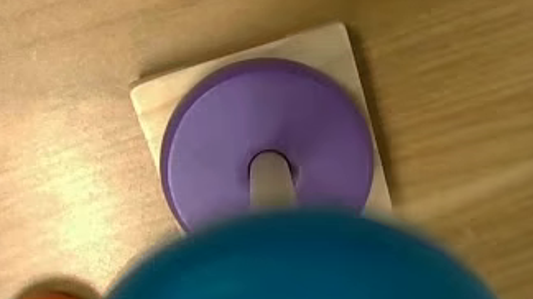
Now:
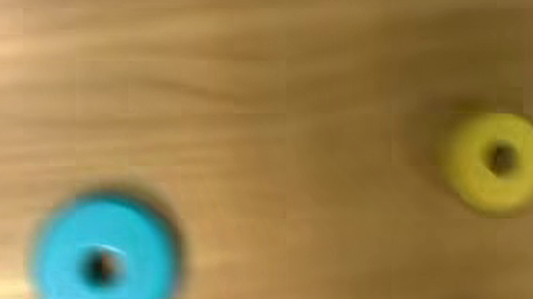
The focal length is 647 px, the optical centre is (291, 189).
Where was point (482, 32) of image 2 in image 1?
out of view
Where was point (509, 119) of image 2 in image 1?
out of view
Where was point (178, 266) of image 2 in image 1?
out of view
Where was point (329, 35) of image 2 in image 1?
out of view
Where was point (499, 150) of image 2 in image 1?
out of view
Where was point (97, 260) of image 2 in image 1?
out of view
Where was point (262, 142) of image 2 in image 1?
out of view
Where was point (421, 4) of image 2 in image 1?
out of view
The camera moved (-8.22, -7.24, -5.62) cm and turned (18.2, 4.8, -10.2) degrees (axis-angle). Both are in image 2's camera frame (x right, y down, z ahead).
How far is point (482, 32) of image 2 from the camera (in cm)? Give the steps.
Same point in image 1: out of view, so can't triangulate
Depth ≈ 32.1 cm
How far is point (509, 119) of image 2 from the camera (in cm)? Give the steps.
Same point in image 1: out of view, so can't triangulate
Depth ≈ 30.2 cm
